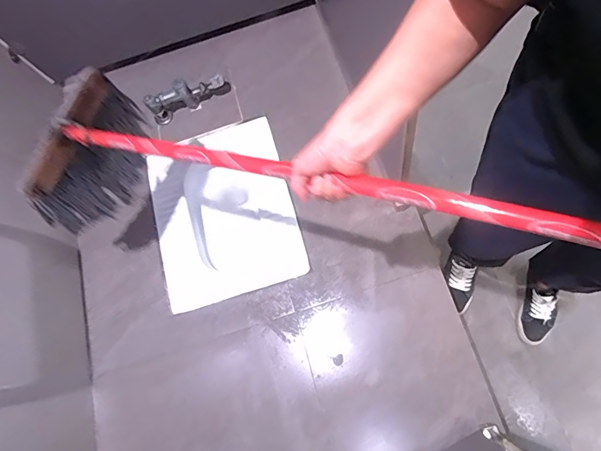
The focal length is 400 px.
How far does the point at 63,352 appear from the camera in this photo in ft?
3.685

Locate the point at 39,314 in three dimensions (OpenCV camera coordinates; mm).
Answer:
(-676, 231, 1099)

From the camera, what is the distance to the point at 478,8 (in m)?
0.361

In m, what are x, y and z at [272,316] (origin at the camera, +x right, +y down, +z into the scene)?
(-0.075, 0.250, 1.102)

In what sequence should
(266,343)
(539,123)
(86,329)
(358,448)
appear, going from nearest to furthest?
1. (539,123)
2. (358,448)
3. (266,343)
4. (86,329)

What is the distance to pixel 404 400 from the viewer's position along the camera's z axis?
97.5 centimetres

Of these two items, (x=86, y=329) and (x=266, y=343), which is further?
(x=86, y=329)

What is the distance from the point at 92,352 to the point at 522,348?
1.225 meters

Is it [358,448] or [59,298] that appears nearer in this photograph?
[358,448]

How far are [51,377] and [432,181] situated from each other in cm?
120.0

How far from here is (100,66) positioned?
1467 millimetres

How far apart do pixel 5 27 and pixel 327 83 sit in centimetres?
93.3

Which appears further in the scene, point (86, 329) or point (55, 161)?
point (86, 329)

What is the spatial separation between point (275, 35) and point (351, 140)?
45.77 inches

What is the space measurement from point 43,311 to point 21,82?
2.533 feet

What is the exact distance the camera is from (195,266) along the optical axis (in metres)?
1.231

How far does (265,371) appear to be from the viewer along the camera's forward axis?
1072 mm

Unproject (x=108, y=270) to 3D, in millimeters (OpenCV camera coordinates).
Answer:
(-562, 132, 1226)

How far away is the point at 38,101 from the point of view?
145.2 centimetres

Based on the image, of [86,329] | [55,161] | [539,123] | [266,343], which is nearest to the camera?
[539,123]

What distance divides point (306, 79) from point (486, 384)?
1.071 meters

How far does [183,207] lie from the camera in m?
1.276

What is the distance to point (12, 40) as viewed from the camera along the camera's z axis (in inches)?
48.90
